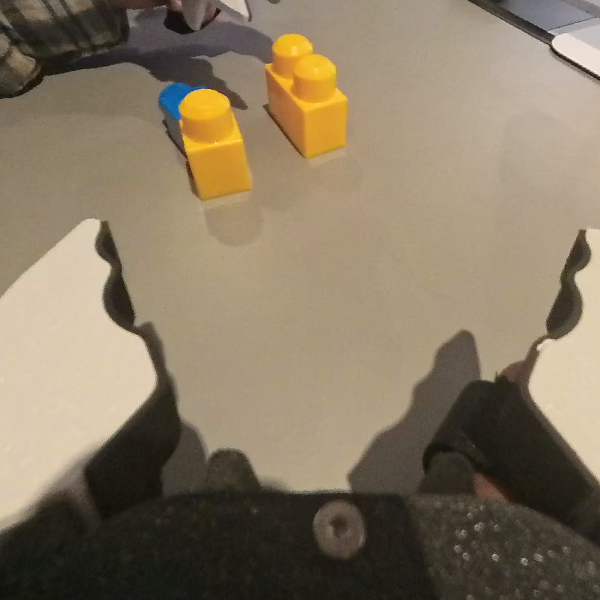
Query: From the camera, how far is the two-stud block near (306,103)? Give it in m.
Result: Around 0.249 m.
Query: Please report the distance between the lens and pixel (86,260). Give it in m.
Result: Roughly 0.103 m.
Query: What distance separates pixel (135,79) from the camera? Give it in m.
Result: I'd say 0.336 m.
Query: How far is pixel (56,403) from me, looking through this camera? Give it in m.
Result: Around 0.075 m.
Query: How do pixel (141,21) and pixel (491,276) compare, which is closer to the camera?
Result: Going with pixel (491,276).
